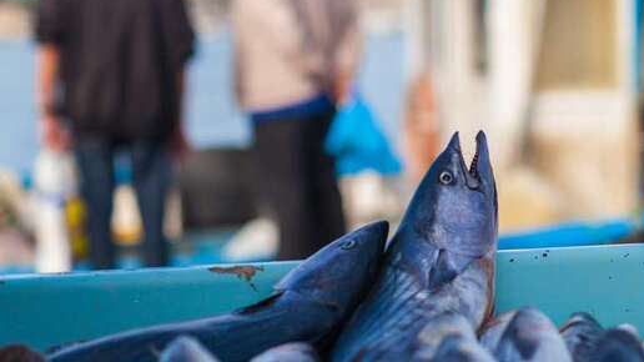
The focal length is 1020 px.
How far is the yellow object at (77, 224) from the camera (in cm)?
579.7
